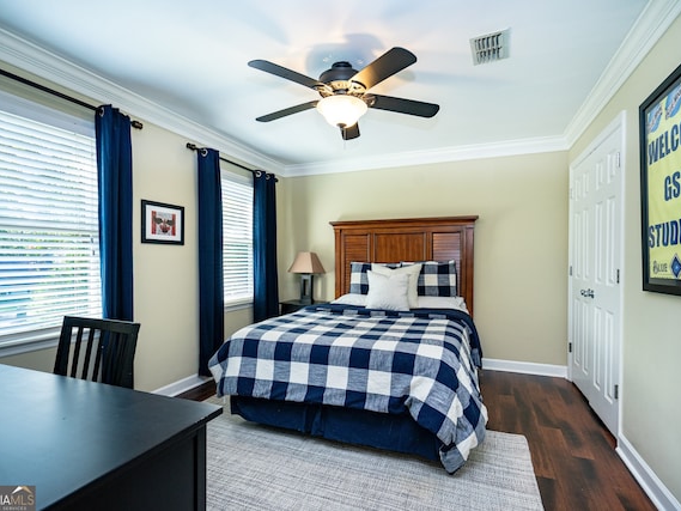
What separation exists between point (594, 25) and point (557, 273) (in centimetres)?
243

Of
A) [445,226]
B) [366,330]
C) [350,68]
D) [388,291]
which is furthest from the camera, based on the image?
[445,226]

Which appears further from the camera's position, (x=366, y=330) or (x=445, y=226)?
(x=445, y=226)

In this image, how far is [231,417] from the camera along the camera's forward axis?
270cm

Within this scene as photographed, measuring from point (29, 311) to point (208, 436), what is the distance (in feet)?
4.52

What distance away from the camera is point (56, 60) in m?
2.25

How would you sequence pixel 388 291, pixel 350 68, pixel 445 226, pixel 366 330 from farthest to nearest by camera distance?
pixel 445 226 → pixel 388 291 → pixel 366 330 → pixel 350 68

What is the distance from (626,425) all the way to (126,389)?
271cm

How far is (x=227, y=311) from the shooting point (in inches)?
151

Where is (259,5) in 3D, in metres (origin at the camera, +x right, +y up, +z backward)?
(-0.42, 1.28, -1.79)

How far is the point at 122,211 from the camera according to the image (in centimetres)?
263

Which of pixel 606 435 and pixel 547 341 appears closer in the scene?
pixel 606 435

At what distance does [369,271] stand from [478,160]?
1778 mm

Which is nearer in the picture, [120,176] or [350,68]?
[350,68]

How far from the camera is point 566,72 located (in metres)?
2.40

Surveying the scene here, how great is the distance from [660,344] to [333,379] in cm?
175

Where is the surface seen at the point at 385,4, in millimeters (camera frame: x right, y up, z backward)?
(229, 1265, -1763)

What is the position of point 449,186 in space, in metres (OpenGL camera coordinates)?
(1.27, 0.81, -4.10)

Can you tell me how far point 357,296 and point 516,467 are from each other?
2106 millimetres

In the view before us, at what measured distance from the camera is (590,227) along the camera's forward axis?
2.85m

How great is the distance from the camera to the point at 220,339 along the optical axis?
11.7 feet

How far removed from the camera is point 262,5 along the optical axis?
179cm

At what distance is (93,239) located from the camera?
256 cm
